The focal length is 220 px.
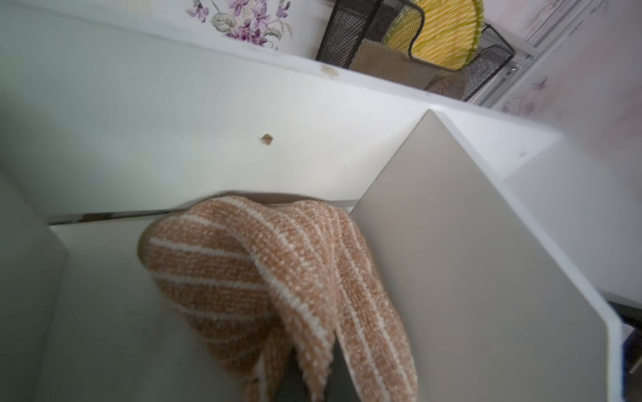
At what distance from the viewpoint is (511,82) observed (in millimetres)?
497

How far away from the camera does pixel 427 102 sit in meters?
0.119

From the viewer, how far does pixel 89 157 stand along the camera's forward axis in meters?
0.085

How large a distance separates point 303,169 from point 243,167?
0.106 feet

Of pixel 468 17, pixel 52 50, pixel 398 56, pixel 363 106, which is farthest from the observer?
pixel 468 17

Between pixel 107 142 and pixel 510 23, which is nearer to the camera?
pixel 107 142

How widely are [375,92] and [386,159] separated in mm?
50

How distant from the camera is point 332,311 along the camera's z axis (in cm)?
6.7

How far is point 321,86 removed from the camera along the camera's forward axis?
0.093 m

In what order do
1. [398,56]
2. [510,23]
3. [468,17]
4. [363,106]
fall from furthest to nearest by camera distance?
[510,23] → [468,17] → [398,56] → [363,106]

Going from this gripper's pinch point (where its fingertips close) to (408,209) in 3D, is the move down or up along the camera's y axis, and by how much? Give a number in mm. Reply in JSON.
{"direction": "up", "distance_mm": 44}

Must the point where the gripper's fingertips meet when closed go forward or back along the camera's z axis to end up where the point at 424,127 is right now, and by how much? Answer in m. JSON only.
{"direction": "forward", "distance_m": 0.028}

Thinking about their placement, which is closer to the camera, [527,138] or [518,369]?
[518,369]

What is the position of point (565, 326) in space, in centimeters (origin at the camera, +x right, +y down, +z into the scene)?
(8.4, 4.0, 7.5)

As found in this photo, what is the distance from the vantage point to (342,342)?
7.2 cm

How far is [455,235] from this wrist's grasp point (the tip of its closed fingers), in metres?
0.077

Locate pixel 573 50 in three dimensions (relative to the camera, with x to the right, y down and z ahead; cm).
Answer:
(49.1, -26.5, 43.1)

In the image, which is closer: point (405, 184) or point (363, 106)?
point (363, 106)

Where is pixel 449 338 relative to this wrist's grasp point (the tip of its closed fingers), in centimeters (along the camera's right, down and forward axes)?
(6.6, 1.5, 1.7)

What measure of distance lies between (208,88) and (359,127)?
2.77 inches

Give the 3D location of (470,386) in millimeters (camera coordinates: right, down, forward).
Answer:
(71, 81, 104)

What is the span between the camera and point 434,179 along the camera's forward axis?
120 millimetres

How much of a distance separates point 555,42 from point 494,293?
618 millimetres

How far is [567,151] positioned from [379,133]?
8.34 inches

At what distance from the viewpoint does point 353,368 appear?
0.243ft

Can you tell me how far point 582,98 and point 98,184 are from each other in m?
0.709

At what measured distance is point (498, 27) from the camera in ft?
1.307
